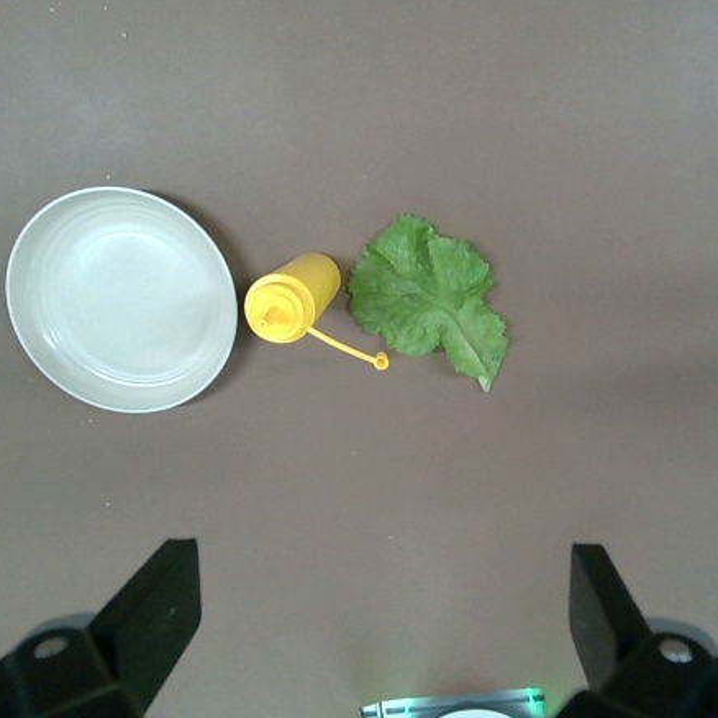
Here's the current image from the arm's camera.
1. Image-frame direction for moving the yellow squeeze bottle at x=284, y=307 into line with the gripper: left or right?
right
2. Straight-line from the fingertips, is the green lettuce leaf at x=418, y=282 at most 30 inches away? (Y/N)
Y
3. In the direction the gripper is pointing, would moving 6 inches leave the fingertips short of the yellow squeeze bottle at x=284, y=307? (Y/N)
Y
